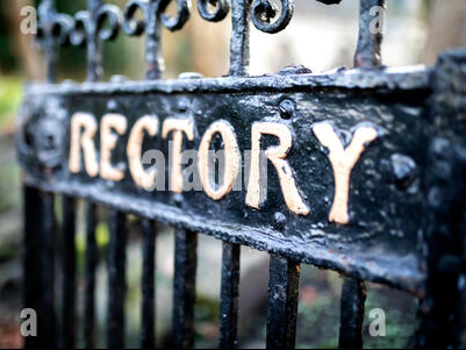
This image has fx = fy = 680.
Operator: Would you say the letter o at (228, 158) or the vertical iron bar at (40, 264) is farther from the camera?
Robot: The vertical iron bar.
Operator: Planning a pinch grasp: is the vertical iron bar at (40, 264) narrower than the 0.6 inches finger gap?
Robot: No.
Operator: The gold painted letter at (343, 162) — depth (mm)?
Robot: 524 millimetres.
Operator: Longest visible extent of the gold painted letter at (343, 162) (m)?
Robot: 0.077 metres.
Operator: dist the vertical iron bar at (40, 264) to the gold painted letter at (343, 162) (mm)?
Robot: 470 millimetres.
